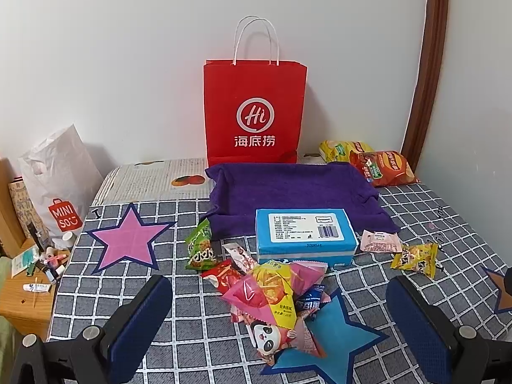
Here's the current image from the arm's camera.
**Question:** The purple cloth near 245,187 is the target. Which way does the white shopping bag near 62,178 have to move in the image to reach it, right or left?
**Answer:** right

**Question:** The white shopping bag near 62,178 stays put; if you carried the red paper bag near 253,101 there, would you move it right or left across the image?
**Answer:** left

**Question:** Compared to the white shopping bag near 62,178, does the blue box near 322,235 lie to the left or the right in this wrist-camera image?
**Answer:** right

**Question:** Across the image, toward the green packet, which way does the blue box near 322,235 need to go? Left or right?
**Answer:** left

**Question:** Seen from the camera, does the purple cloth near 245,187 appear closer or farther than the blue box near 322,235?
**Answer:** farther

